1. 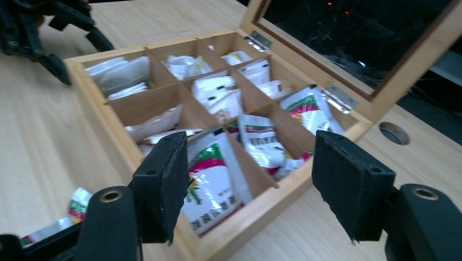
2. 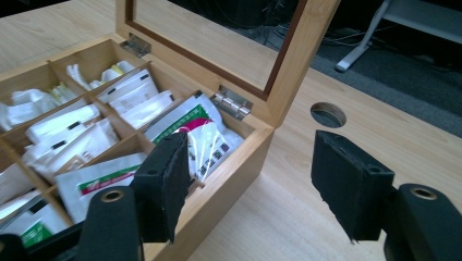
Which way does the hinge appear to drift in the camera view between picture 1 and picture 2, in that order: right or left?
left
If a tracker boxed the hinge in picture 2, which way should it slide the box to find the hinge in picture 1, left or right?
right
